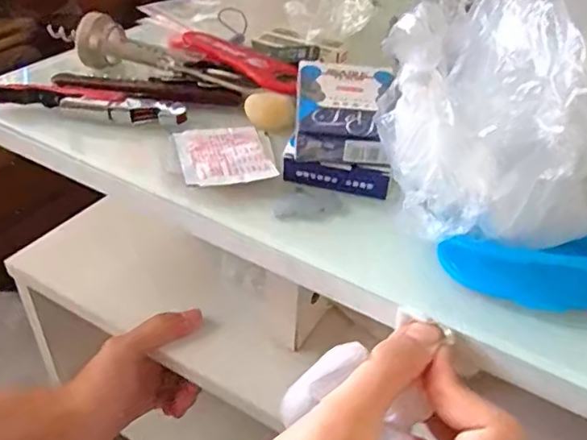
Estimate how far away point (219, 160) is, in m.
0.32
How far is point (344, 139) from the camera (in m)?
0.31
